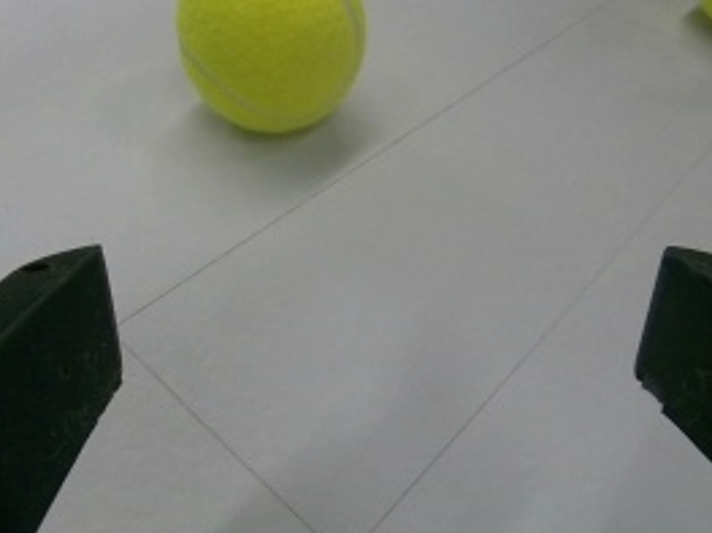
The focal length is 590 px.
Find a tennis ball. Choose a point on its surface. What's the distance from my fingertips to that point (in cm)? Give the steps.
Where the fingertips would meet: at (366, 299), depth: about 10.8 cm
Tennis ball: at (272, 50), depth: about 18.5 cm
Forward = object depth - fingertip depth = 18.5 - 10.8 = 7.7 cm
Right of the fingertips: about -2.7 cm
Down from the fingertips: about -8.3 cm
Total distance = sqrt(forward^2 + right^2 + down^2) = sqrt(7.7^2 + (-2.7)^2 + (-8.3)^2) = 11.6 cm
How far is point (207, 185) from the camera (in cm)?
20.7
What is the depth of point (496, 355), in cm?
17.3
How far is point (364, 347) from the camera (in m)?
0.171
